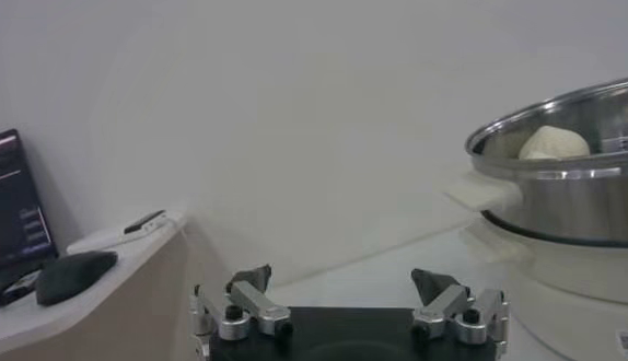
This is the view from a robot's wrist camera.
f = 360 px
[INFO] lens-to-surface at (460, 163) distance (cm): 66.6
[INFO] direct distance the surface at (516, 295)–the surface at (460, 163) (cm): 32.4
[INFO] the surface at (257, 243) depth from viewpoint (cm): 71.3
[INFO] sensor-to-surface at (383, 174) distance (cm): 67.5
